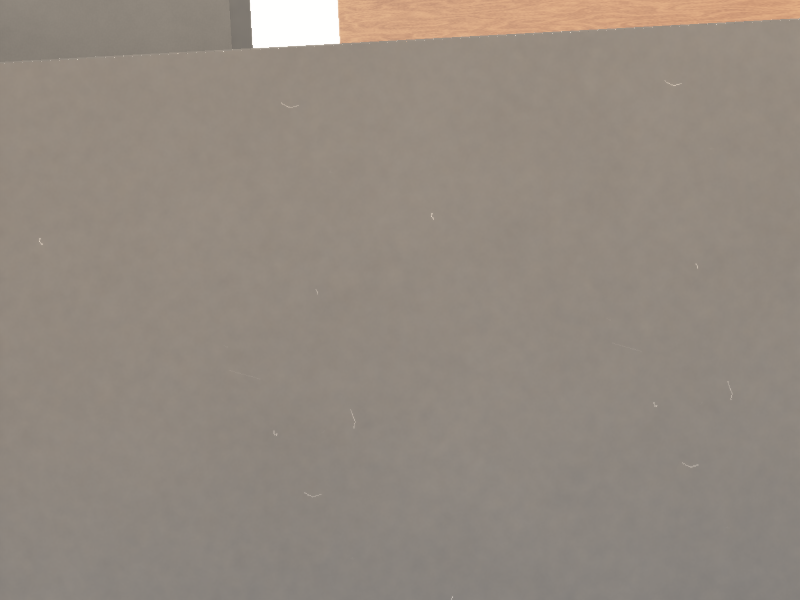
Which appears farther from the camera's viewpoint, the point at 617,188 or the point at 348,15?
the point at 348,15

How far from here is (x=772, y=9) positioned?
4.847 meters

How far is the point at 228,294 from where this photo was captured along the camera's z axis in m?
0.717

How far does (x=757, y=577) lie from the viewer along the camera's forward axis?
0.745 meters

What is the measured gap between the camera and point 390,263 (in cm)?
72.3

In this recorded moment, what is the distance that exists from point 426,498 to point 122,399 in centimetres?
8.4

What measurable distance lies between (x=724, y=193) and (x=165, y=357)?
0.506ft

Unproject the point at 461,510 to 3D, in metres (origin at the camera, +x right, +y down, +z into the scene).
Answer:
(0.016, 0.056, 0.731)

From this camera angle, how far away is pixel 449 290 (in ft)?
2.380

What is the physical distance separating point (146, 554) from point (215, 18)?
1.650 feet

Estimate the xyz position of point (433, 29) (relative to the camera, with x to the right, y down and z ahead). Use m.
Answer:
(0.070, -0.568, 5.803)

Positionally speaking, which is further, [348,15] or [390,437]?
[348,15]

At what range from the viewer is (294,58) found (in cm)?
71.4

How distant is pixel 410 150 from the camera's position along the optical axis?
2.365 ft

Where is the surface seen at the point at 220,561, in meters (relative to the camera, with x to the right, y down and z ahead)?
(-0.047, 0.068, 0.722)

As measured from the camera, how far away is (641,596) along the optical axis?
741mm

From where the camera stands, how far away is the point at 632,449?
737 millimetres

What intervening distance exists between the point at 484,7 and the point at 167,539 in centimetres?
495.9

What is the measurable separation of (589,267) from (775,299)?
0.170 feet

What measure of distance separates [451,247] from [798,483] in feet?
0.377

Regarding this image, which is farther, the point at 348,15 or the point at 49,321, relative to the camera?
the point at 348,15
